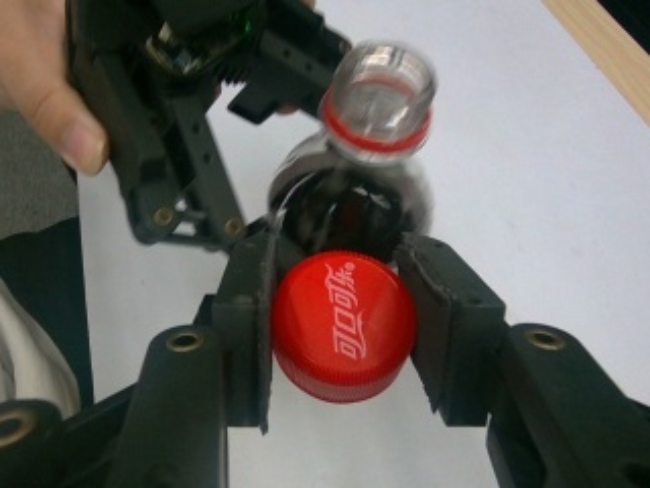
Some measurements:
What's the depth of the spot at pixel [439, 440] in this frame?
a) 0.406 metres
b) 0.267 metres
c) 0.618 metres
b
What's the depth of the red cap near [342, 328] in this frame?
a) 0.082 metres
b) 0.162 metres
a
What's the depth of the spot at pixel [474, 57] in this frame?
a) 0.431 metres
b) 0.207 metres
a
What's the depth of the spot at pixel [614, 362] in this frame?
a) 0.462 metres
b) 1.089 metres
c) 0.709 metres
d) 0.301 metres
d
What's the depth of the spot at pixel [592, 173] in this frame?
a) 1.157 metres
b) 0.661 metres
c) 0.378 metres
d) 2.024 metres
c
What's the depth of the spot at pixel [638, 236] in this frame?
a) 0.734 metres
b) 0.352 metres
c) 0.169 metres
b
